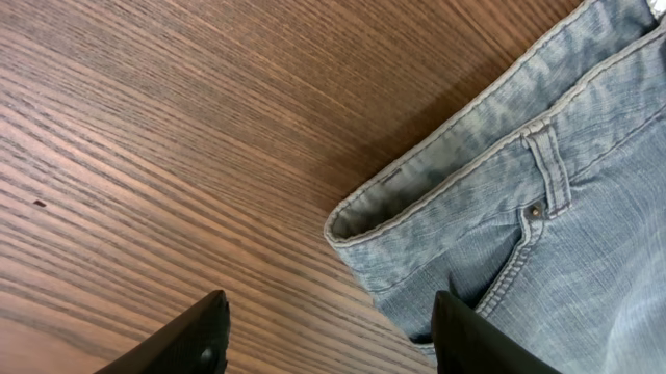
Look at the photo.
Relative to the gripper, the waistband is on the right.
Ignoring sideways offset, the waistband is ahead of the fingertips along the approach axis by 4 inches.
